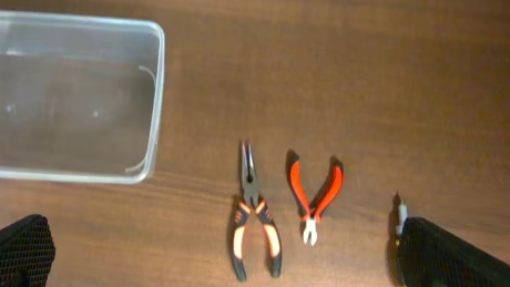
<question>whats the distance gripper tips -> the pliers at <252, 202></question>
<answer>Around 37.8 cm to the pliers at <252, 202>.</answer>
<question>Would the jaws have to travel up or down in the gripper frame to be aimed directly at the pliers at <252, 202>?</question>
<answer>You'd move down.</answer>
